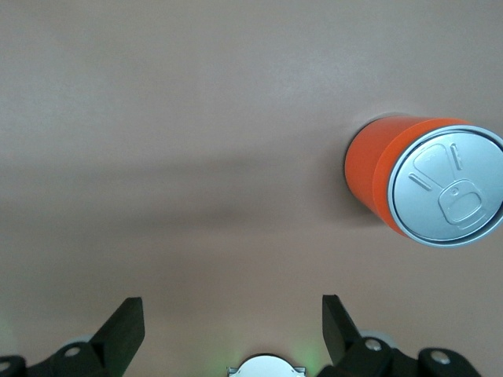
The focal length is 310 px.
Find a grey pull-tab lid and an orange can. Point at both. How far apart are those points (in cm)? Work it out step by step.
Grey pull-tab lid: at (446, 182), depth ≈ 39.1 cm
Orange can: at (427, 174), depth ≈ 39.1 cm
Offset in the image plane ≈ 2.7 cm
Depth offset = 39.1 - 39.1 = 0.0 cm
Straight-line distance = √(offset in the image plane² + depth offset²) = √(2.7² + 0.0²) = 2.7 cm
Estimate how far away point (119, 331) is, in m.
0.12
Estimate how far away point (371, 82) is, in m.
0.55
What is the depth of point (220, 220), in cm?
63.7
